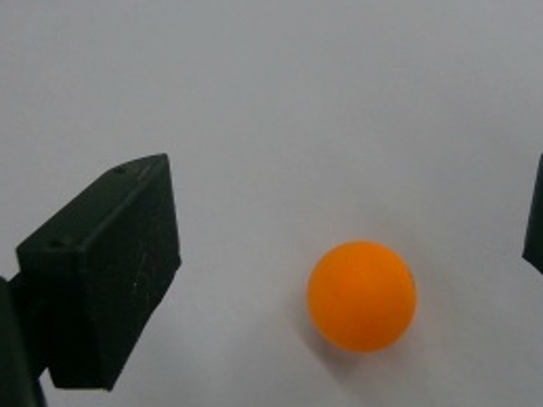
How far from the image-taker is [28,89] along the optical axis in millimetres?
255

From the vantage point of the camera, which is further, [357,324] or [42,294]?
[357,324]

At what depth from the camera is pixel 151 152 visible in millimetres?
228

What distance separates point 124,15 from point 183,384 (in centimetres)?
20.8

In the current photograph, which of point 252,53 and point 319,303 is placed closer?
point 319,303

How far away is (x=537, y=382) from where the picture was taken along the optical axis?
0.534 ft

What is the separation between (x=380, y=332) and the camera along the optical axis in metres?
0.154

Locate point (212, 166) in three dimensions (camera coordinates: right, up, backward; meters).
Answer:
(-0.027, 0.018, -0.221)

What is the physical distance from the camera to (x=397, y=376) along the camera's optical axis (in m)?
0.171

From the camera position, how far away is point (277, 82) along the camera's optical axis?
0.782ft

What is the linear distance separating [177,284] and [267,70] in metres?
0.120

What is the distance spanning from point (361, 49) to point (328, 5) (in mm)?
39

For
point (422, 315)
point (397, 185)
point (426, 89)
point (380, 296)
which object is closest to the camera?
point (380, 296)

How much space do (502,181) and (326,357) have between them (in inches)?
4.40

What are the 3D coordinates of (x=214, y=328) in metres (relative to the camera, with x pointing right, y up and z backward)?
(-0.022, -0.050, -0.188)

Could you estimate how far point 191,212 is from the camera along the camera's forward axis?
21.2cm

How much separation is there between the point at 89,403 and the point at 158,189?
4.96 inches

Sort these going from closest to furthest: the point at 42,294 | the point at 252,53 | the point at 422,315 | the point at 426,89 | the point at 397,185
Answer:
1. the point at 42,294
2. the point at 422,315
3. the point at 397,185
4. the point at 426,89
5. the point at 252,53

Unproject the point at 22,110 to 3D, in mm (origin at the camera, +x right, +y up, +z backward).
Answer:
(-129, 49, -249)

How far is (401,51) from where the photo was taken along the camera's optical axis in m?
0.238

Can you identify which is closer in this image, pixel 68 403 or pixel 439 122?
pixel 68 403

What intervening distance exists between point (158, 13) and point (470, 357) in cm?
24.3

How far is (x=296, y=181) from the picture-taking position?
21.2 cm
